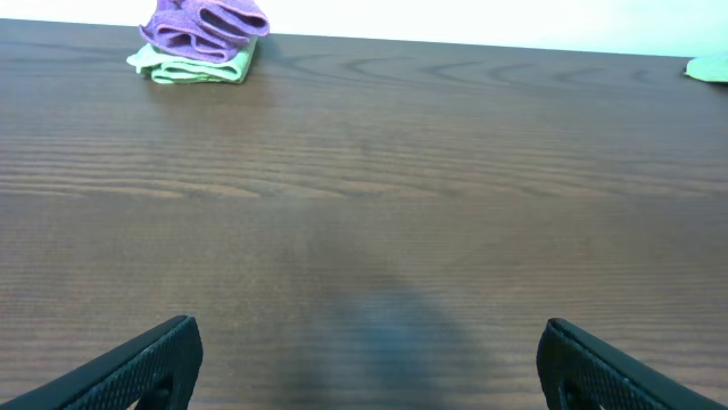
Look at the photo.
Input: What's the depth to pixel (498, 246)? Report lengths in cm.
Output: 30.0 cm.
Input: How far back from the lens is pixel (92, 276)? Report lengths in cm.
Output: The camera is 24.8 cm from pixel (92, 276).
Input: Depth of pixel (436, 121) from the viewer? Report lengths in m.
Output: Roughly 0.422 m.
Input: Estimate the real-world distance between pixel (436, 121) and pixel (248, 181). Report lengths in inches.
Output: Estimated: 8.7 in.
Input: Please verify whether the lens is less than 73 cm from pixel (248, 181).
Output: Yes.
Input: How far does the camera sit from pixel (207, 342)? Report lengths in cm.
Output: I'd say 22.5 cm.
